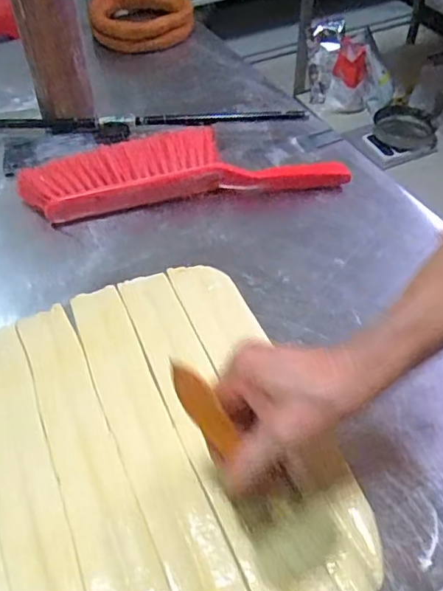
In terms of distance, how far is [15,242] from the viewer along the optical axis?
2.141ft

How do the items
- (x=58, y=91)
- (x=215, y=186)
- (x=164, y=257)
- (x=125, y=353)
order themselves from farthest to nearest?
(x=58, y=91)
(x=215, y=186)
(x=164, y=257)
(x=125, y=353)

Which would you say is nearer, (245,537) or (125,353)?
(245,537)

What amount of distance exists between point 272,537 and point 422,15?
93.35 inches

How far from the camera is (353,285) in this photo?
1.958ft

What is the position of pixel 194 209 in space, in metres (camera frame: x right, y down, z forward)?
(-0.033, -0.106, 0.684)

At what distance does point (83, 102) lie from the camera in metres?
0.809

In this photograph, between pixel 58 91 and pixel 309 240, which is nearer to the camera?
pixel 309 240

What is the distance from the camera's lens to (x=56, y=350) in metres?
0.545

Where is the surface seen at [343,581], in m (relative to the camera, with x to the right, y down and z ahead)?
(0.083, 0.194, 0.415)

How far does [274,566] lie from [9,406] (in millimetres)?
262

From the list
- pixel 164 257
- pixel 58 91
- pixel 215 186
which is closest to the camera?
pixel 164 257

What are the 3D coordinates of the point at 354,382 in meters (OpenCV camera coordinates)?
(0.083, 0.053, 0.368)

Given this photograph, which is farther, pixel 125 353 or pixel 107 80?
pixel 107 80

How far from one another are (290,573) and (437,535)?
0.115 m

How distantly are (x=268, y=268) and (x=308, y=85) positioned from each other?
5.715 ft

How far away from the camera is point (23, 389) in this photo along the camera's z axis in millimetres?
524

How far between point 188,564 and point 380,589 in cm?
13.3

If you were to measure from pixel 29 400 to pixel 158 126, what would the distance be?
0.429m

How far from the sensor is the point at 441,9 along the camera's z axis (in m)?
2.266

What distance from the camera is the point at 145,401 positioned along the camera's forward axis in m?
0.528

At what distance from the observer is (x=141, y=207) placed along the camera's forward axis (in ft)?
2.249

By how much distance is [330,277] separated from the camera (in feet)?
1.989
